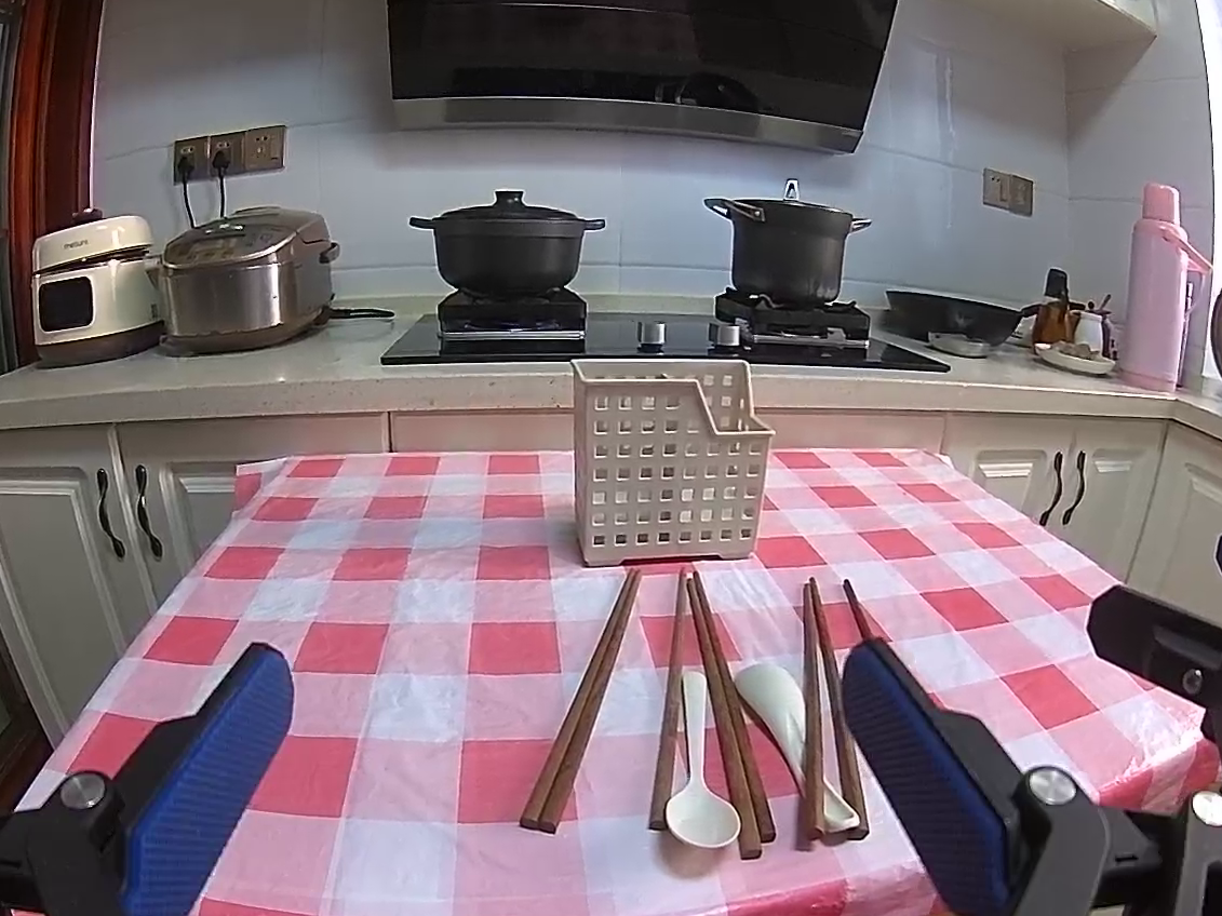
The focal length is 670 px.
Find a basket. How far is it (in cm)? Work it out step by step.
Location: (669, 436)
Edges: (575, 462), (766, 462)
Size in the image = 766 - 575 = 191 px
Actual size ≈ 14.7 cm
Depth = focal length * actual size / size in the image = 670 * 14.7 / 191 = 51.6 cm
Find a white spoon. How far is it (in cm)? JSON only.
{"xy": [699, 817], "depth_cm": 27.0}
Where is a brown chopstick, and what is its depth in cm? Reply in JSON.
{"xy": [544, 811], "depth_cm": 27.9}
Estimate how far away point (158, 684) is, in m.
0.347
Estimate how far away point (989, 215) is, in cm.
130.7
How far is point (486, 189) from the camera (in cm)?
122.2
